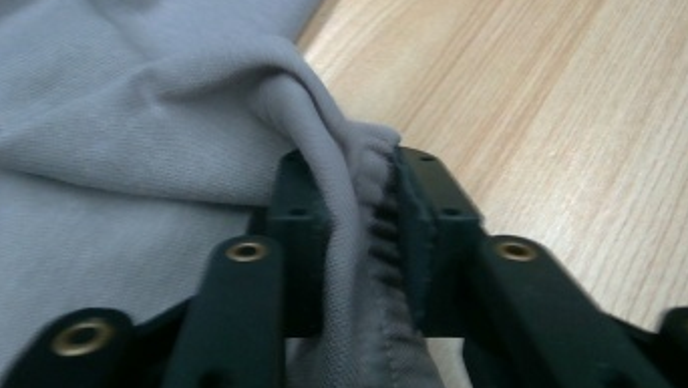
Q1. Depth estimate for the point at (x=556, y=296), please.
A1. Approximately 2.5 in

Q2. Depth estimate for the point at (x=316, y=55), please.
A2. Approximately 5.5 in

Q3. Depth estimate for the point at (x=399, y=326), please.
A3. Approximately 3.8 in

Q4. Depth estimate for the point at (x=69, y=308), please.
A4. Approximately 3.9 in

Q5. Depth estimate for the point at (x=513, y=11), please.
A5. Approximately 5.9 in

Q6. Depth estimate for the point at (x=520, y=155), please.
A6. Approximately 5.2 in

